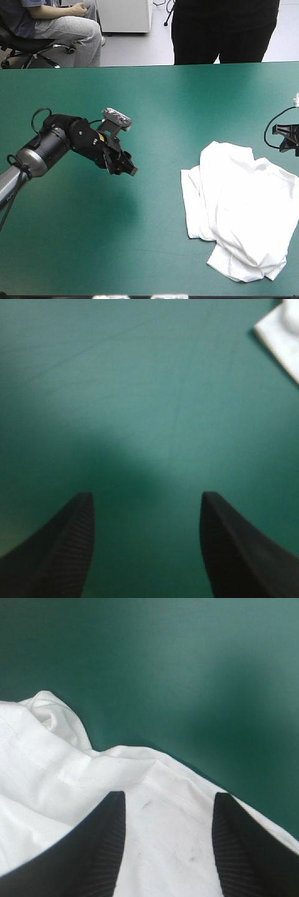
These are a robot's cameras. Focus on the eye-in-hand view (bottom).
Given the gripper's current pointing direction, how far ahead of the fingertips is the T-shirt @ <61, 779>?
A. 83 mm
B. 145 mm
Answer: A
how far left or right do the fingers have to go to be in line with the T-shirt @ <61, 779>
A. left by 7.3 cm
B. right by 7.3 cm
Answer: A
